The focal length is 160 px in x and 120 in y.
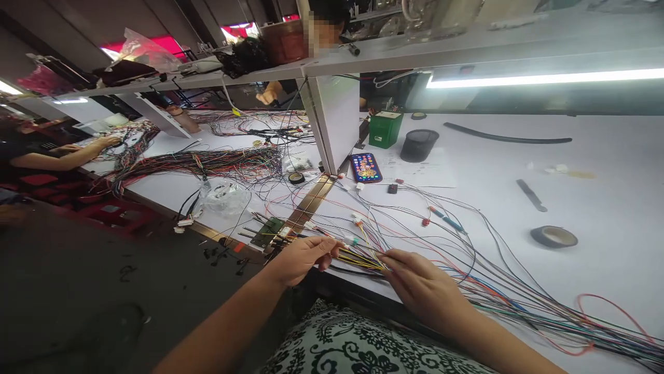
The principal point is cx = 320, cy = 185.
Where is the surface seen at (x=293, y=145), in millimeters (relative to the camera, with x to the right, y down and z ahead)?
(-115, -231, 708)

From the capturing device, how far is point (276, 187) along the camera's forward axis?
55.1 centimetres

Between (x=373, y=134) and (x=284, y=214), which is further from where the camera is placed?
(x=373, y=134)

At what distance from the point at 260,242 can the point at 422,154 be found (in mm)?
572

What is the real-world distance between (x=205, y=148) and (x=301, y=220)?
78.8 centimetres

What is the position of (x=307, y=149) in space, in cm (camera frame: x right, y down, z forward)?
(-5.4, -19.6, 66.4)

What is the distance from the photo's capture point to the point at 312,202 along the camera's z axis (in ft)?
1.587

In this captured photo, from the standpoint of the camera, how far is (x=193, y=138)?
993 millimetres

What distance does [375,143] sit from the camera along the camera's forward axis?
613 mm

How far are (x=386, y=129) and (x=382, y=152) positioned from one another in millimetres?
106

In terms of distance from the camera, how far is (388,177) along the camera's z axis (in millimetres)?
497

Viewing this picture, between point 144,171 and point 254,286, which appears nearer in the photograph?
point 254,286

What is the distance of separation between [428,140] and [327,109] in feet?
1.096

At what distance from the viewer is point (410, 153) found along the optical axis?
512 mm

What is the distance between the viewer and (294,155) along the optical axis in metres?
0.632

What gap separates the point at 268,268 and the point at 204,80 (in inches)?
22.92

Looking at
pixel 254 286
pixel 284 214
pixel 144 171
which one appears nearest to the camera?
pixel 254 286

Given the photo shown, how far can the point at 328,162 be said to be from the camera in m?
0.494

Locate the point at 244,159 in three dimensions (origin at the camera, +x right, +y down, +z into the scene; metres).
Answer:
(-0.312, -0.143, 0.669)

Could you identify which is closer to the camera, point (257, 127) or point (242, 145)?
point (242, 145)

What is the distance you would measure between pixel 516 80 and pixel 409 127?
17.91 inches

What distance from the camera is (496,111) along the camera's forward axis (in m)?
0.985

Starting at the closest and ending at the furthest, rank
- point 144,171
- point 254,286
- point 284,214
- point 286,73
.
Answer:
point 254,286 → point 286,73 → point 284,214 → point 144,171
